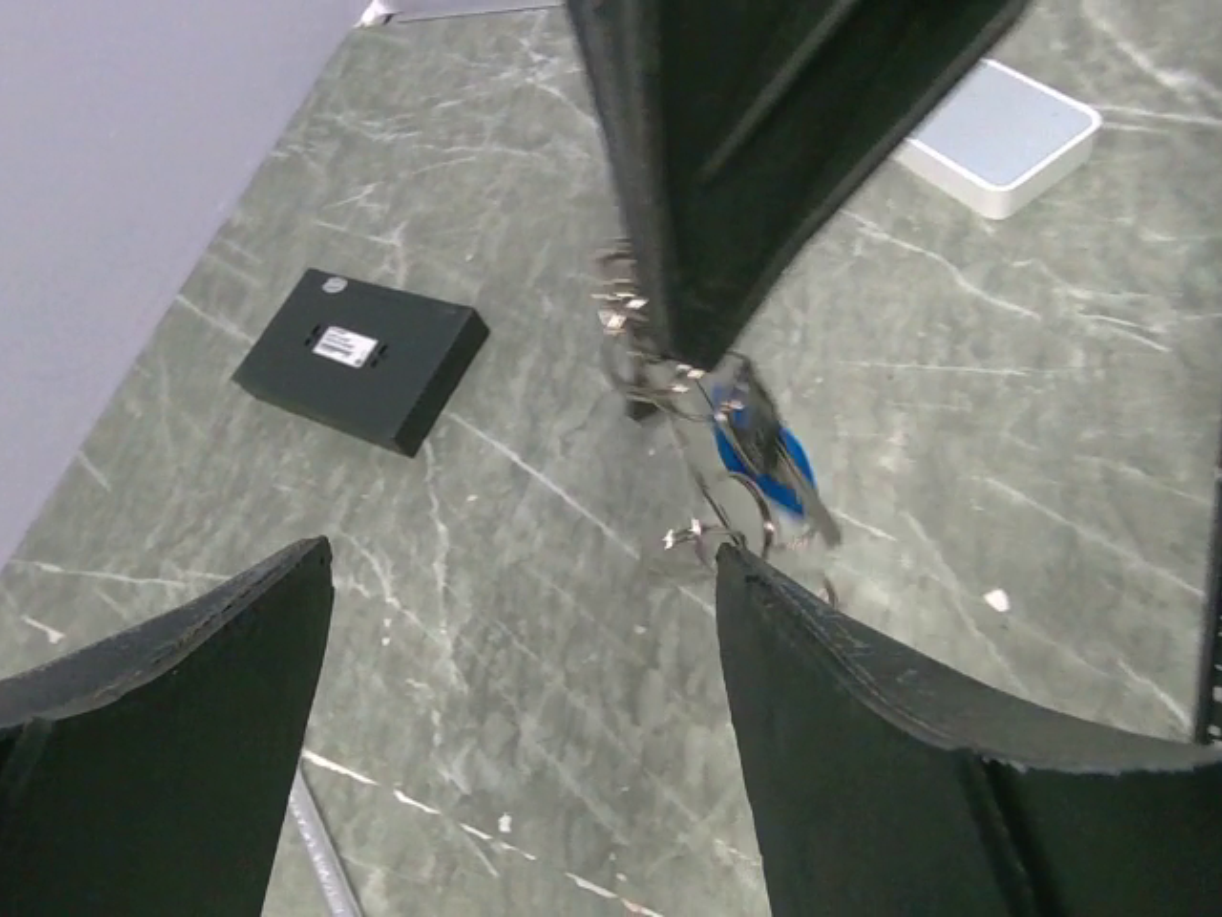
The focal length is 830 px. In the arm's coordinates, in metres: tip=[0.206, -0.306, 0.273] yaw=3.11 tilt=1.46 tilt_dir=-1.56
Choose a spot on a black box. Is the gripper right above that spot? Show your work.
Black box: at (358, 362)
Spot straight below the gripper: (749, 805)
Gap right in the picture ~ -0.215 m
Gap up in the picture ~ 0.272 m
Picture right, in the arm's axes = (cos(yaw), sin(yaw)) = (cos(3.11), sin(3.11)) = (-1.000, 0.032)
Picture up, in the arm's axes = (-sin(yaw), cos(yaw)) = (-0.032, -1.000)
Move = gap right * picture right + gap up * picture up = -0.215 * (-1.000, 0.032) + 0.272 * (-0.032, -1.000) = (0.206, -0.279) m
Target = tip + move = (0.206, -0.306) + (0.206, -0.279) = (0.412, -0.585) m
Length of the move = sqrt(0.206**2 + (-0.279)**2) = 0.347 m
Lined up (within 0.02 m)? 0.347 >= 0.02, so no
